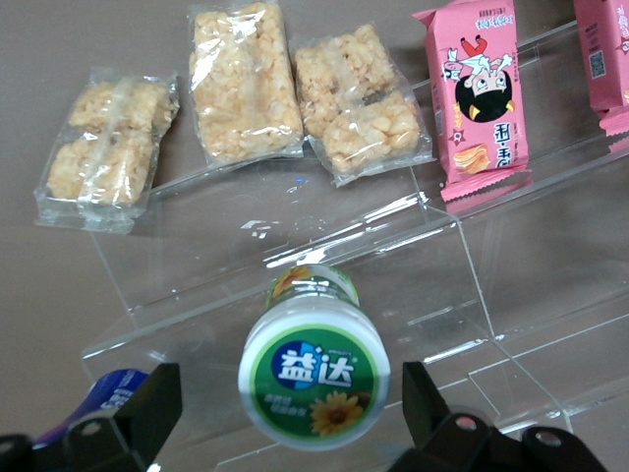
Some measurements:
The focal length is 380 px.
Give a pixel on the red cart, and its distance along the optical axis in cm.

red cart not found

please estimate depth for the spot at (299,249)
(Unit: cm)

29.9

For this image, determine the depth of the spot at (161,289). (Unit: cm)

30.3

